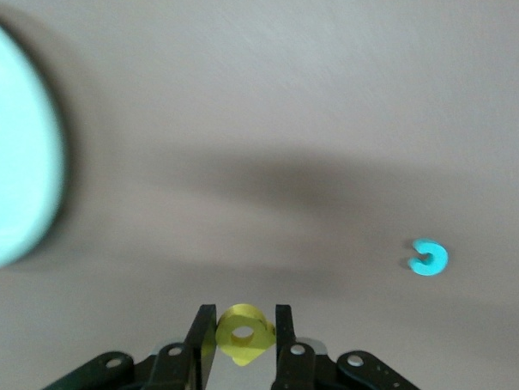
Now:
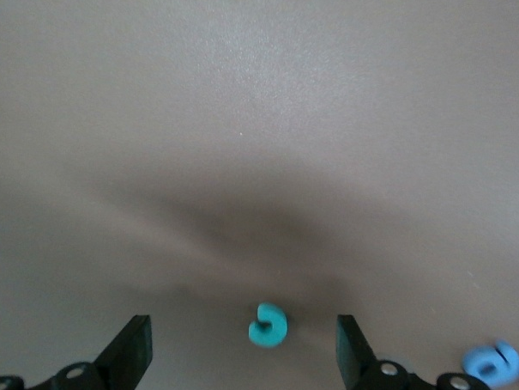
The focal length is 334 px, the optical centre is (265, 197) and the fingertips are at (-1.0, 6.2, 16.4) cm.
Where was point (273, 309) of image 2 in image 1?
[428, 242]
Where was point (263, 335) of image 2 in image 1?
[428, 265]
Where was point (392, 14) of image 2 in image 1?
out of view
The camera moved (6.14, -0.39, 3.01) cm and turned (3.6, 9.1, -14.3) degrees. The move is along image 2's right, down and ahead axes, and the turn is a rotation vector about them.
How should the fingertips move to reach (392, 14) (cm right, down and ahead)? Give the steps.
Match in image 1: out of view, so can't triangulate
Estimated depth ≈ 17.6 cm
Right of the camera ≈ 6.8 cm
Down from the camera ≈ -9.8 cm
Offset = (right, down, depth) - fingertips = (6.8, -9.8, 17.6) - (-1.0, 6.2, 16.4) = (7.8, -16.0, 1.2) cm
Between the fingers? no
